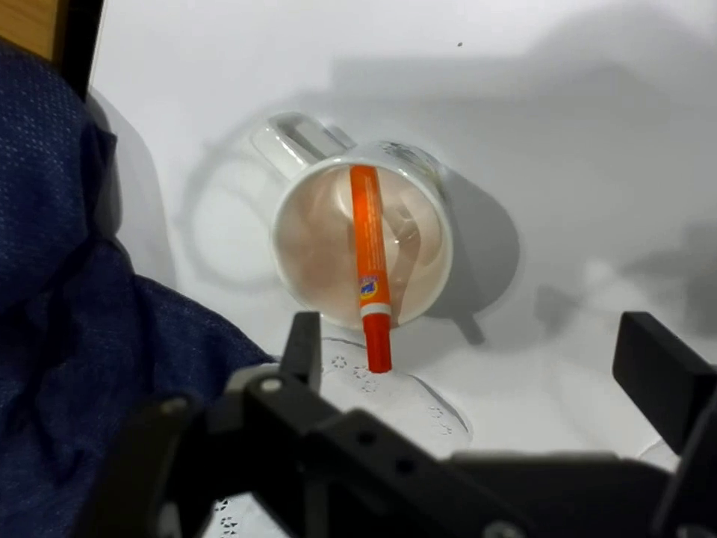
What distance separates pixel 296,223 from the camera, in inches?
About 12.0 inches
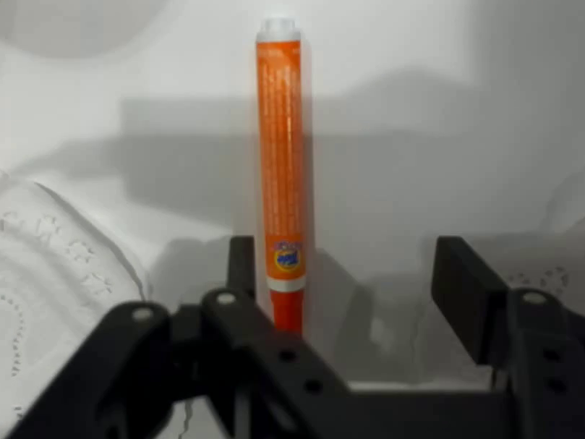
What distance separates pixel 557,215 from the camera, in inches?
About 8.9 inches
